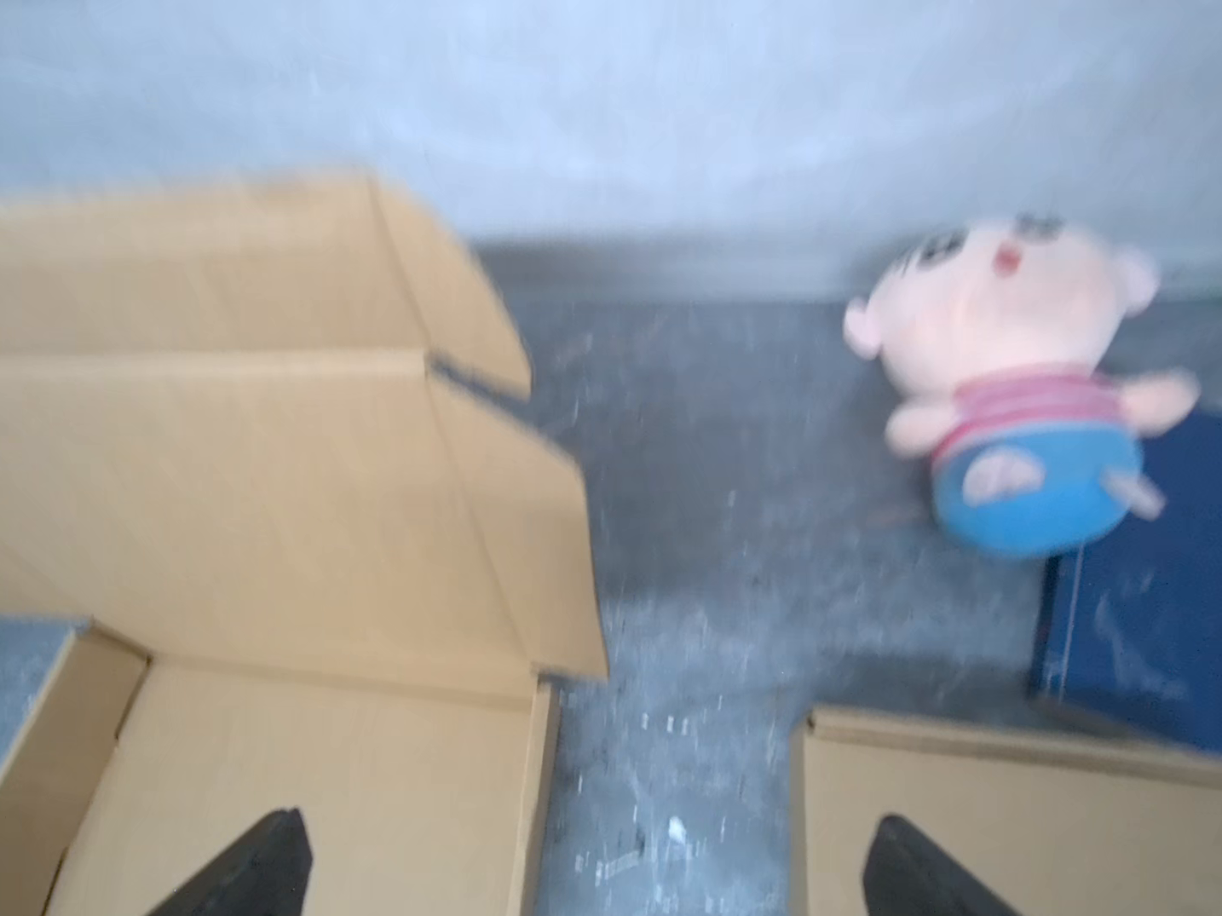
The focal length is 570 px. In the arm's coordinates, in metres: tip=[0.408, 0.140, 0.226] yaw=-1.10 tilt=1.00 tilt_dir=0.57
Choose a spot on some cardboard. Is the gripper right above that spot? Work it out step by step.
Cardboard: pixel (1130, 843)
Where the gripper would land: (648, 855)
Offset right in the image ≈ 0.180 m
Offset up in the image ≈ 0.001 m
Image right, in the arm's axes = (cos(yaw), sin(yaw)) = (cos(-1.10), sin(-1.10)) = (0.454, -0.891)
Image up, in the arm's axes = (-sin(yaw), cos(yaw)) = (0.891, 0.454)
Move = offset right · image right + offset up · image up = 0.180 · (0.454, -0.891) + 0.001 · (0.891, 0.454) = (0.083, -0.160) m
New position = tip + move = (0.408, 0.140) + (0.083, -0.160) = (0.491, -0.020) m
Distance to move = √(0.083² + (-0.160)²) = 0.180 m
Lined up (within 0.02 m)? 0.180 ≥ 0.02, so no
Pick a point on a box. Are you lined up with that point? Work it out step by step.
Box: pixel (136, 420)
Where the gripper would land: (648, 855)
Offset right in the image ≈ -0.150 m
Offset up in the image ≈ 0.116 m
Image right, in the arm's axes = (cos(yaw), sin(yaw)) = (cos(-1.10), sin(-1.10)) = (0.454, -0.891)
Image up, in the arm's axes = (-sin(yaw), cos(yaw)) = (0.891, 0.454)
Move = offset right · image right + offset up · image up = -0.150 · (0.454, -0.891) + 0.116 · (0.891, 0.454) = (0.035, 0.186) m
New position = tip + move = (0.408, 0.140) + (0.035, 0.186) = (0.443, 0.326) m
Distance to move = √(0.035² + 0.186²) = 0.189 m
Lined up (within 0.02 m)? 0.189 ≥ 0.02, so no
